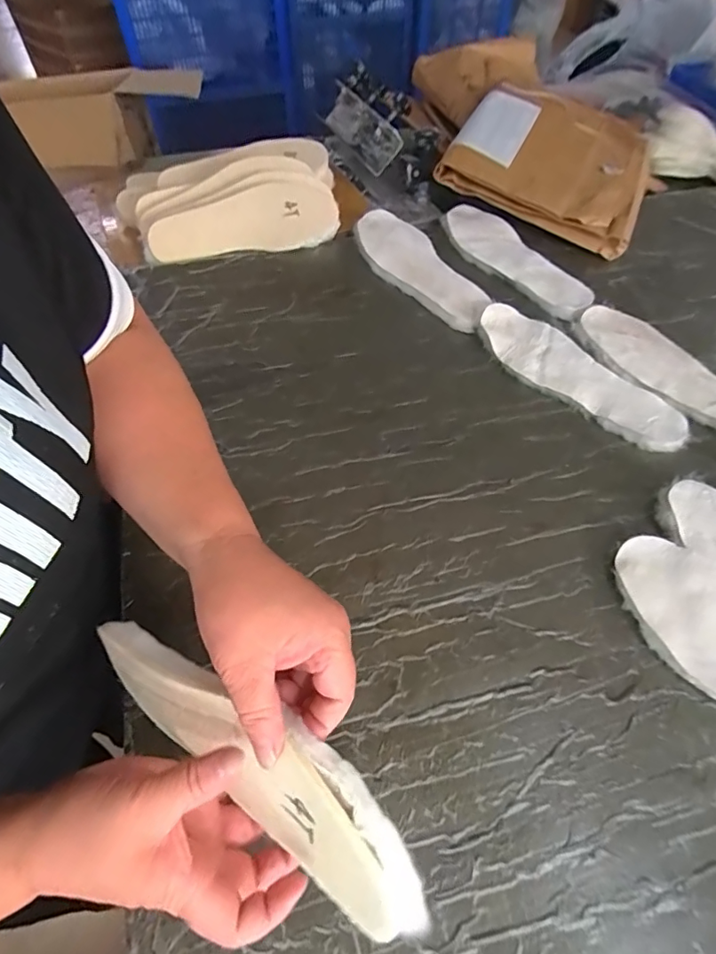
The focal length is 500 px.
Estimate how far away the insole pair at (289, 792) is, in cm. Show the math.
Opposite edges: (112, 622), (424, 936)
Real size ≈ 26.0 cm
Apparent size = √((424 - 112)² + (936 - 622)²) = 443 px
Distance = focal length · real size / apparent size = 500 · 26.0 / 443 = 29.3 cm
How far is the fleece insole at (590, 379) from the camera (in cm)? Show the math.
Opposite edges: (479, 319), (685, 443)
Real size ≈ 27.6 cm
Apparent size = √((685 - 479)² + (443 - 319)²) = 240 px
Distance = focal length · real size / apparent size = 500 · 27.6 / 240 = 57.5 cm
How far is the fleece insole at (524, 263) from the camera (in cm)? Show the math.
Opposite edges: (448, 211), (583, 312)
Real size ≈ 23.3 cm
Apparent size = √((583 - 448)² + (312 - 211)²) = 169 px
Distance = focal length · real size / apparent size = 500 · 23.3 / 169 = 68.9 cm
